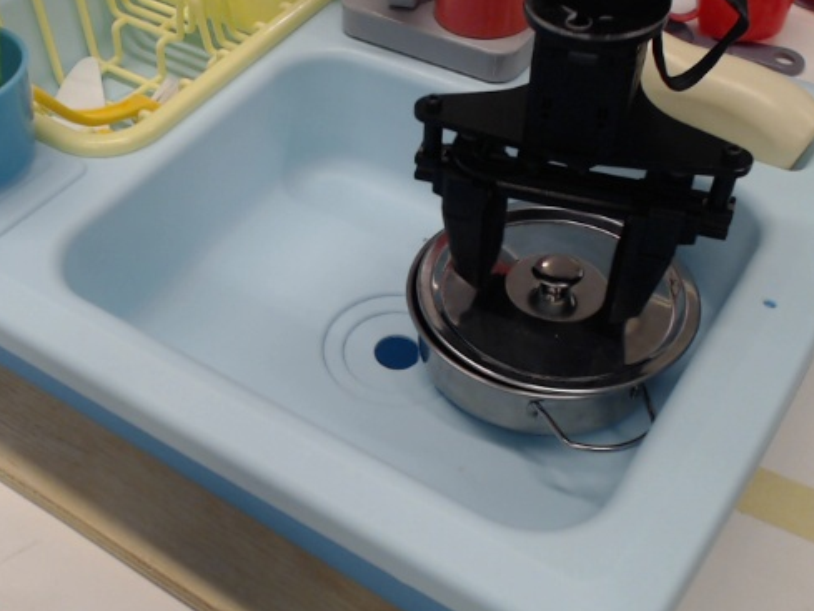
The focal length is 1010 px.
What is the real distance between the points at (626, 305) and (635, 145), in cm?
5.8
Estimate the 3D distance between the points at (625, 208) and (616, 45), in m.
0.07
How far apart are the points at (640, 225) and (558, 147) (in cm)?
3.5
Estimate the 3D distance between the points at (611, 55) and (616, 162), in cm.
3.6
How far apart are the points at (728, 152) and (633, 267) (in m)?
0.05
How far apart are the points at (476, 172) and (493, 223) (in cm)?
3.2
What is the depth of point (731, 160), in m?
0.30
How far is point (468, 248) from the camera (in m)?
0.34
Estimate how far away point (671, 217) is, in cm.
30.5
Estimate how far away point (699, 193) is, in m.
0.32
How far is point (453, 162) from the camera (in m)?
0.33
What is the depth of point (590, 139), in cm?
30.0
